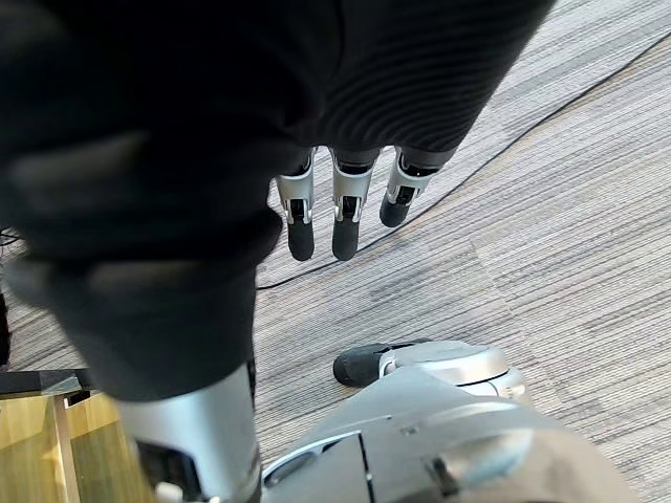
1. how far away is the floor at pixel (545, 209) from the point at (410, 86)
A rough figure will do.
0.57 metres
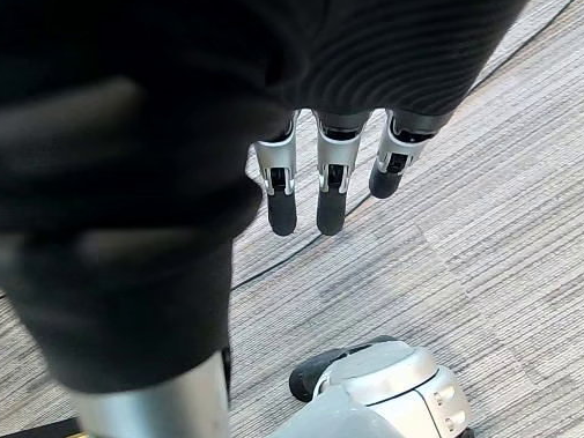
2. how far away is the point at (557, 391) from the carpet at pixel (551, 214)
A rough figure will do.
0.25 metres
